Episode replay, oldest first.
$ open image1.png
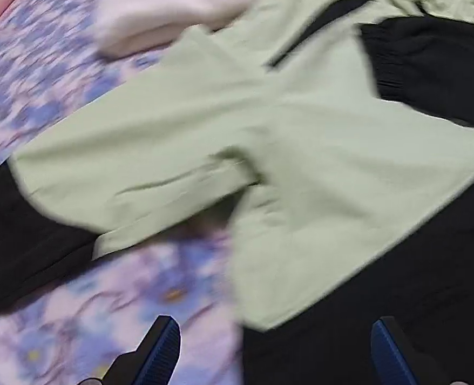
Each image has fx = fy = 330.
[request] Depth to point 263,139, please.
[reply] 26.1 cm
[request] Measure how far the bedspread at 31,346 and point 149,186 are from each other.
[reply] 18.2 cm
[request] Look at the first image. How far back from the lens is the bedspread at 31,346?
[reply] 23.0 cm
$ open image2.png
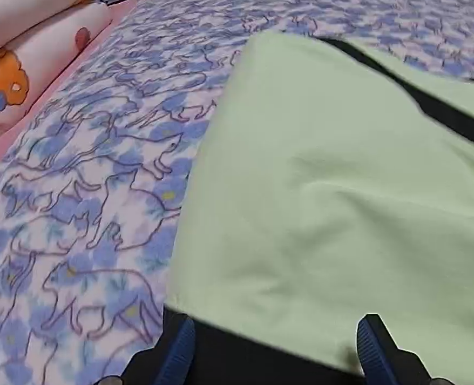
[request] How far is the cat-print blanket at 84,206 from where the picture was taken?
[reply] 34.1 cm
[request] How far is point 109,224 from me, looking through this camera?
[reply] 31.6 cm
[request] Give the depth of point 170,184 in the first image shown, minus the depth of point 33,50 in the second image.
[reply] -36.4 cm
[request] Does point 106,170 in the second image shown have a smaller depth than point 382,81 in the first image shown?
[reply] no
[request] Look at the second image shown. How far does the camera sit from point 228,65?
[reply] 50.7 cm
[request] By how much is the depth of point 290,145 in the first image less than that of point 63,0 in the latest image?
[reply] 45.0 cm
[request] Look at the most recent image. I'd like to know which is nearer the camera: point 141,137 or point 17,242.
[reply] point 17,242
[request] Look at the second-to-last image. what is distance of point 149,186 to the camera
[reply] 27.9 cm
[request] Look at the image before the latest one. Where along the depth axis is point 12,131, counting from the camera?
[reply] 36.9 cm
